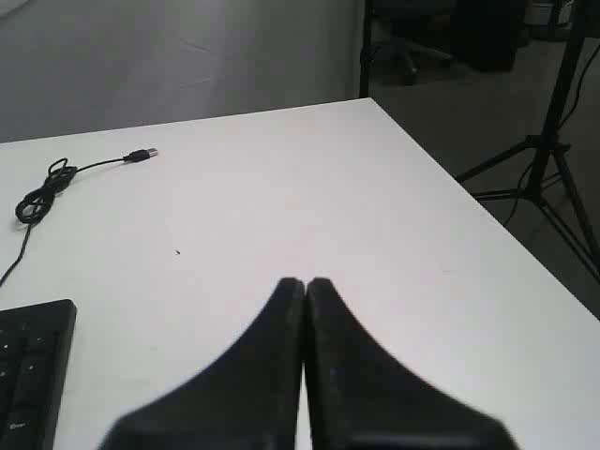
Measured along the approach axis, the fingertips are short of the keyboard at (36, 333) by 7 inches.
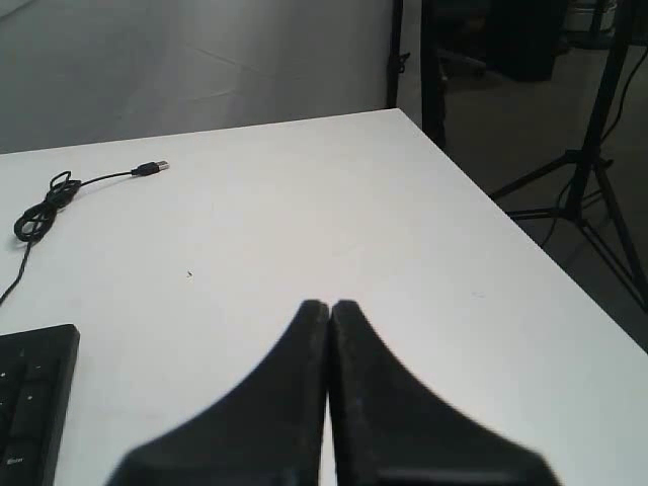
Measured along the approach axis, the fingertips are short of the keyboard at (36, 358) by 7 inches.
